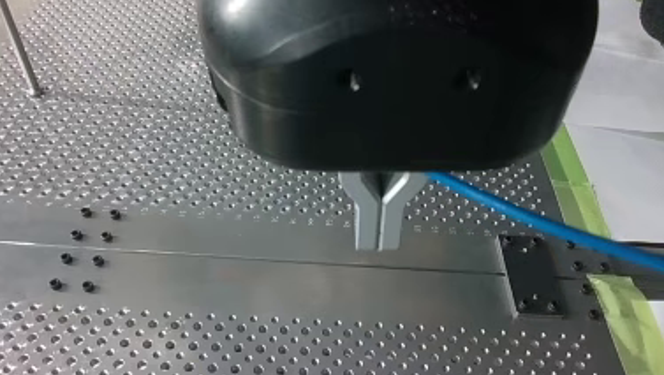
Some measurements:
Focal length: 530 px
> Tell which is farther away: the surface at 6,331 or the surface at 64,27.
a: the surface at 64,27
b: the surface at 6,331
a
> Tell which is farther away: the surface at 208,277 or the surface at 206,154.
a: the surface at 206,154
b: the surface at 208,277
a
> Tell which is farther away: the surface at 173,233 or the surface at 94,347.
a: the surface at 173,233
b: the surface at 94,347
a
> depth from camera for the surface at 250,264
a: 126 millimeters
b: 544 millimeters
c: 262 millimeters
b
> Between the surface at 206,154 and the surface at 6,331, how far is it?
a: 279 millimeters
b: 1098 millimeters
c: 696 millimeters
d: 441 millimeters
a
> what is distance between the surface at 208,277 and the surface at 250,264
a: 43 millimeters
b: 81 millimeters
a
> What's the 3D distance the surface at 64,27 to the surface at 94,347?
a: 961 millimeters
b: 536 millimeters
b
